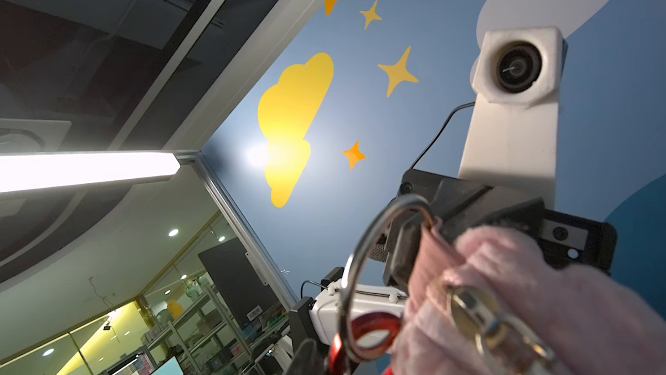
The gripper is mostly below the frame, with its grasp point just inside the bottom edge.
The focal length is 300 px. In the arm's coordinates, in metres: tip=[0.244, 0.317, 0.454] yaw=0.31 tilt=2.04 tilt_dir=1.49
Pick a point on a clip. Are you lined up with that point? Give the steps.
Clip: at (372, 320)
Where the gripper would land, going straight down: (362, 356)
Offset right in the picture ≈ 0.008 m
Offset up in the picture ≈ 0.005 m
Picture right, in the arm's axes = (cos(yaw), sin(yaw)) = (cos(0.31), sin(0.31)) = (0.952, 0.305)
Picture up, in the arm's axes = (-sin(yaw), cos(yaw)) = (-0.305, 0.952)
Move = offset right × picture right + offset up × picture up = 0.008 × (0.952, 0.305) + 0.005 × (-0.305, 0.952) = (0.006, 0.007) m
Target = tip + move = (0.244, 0.317) + (0.006, 0.007) = (0.250, 0.324) m
Distance to move = √(0.006² + 0.007²) = 0.009 m
Lined up (within 0.02 m)? 0.009 < 0.02, so yes
